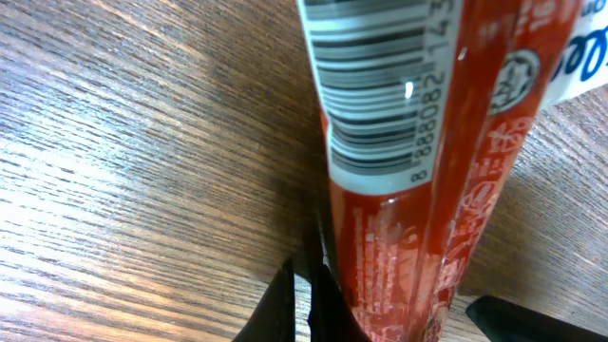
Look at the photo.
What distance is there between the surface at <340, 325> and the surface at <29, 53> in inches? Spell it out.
Three inches.
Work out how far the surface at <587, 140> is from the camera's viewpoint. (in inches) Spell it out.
Four inches.
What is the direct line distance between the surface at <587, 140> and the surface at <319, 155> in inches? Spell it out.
Three inches.
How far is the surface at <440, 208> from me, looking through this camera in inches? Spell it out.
Three inches.
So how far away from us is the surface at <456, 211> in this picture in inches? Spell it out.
Three inches.
